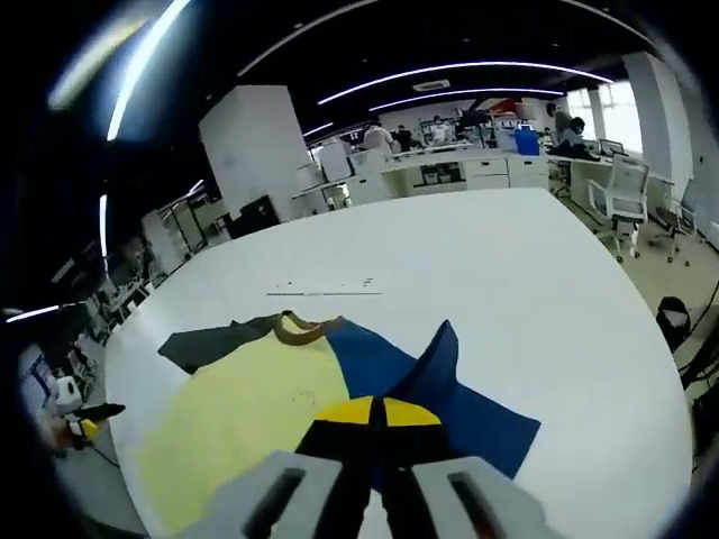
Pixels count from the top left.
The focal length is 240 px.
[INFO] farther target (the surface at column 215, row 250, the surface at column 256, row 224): surface at column 256, row 224
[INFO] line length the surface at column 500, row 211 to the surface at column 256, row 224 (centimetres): 262
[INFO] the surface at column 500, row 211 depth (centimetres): 55
